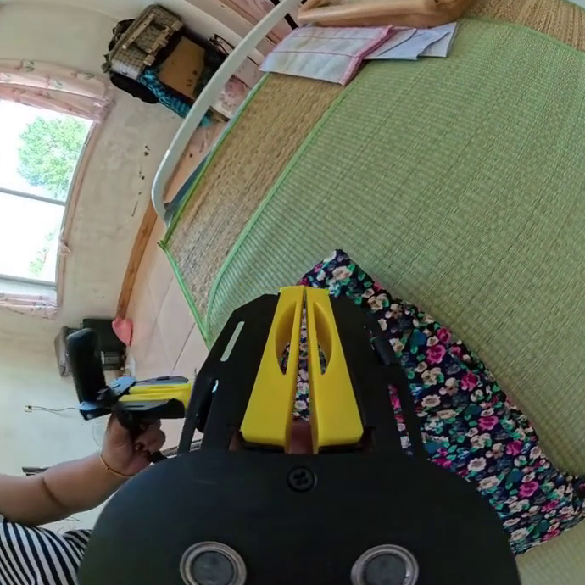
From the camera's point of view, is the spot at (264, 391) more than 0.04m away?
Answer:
Yes.
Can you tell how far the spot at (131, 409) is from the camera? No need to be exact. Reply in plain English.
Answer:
Measured from the camera, the spot at (131, 409) is 0.19m away.
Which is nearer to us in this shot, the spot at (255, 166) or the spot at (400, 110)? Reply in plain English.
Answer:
Between the spot at (255, 166) and the spot at (400, 110), the one more in the foreground is the spot at (400, 110).
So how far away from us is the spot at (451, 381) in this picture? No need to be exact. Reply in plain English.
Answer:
Relative to the camera, the spot at (451, 381) sits at a depth of 0.13m.
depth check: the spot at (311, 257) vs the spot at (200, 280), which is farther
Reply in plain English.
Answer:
Given the spot at (311, 257) and the spot at (200, 280), the farther one from the lens is the spot at (200, 280).
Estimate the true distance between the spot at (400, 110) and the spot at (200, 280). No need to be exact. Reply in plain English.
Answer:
Between the spot at (400, 110) and the spot at (200, 280), the distance is 0.35m.
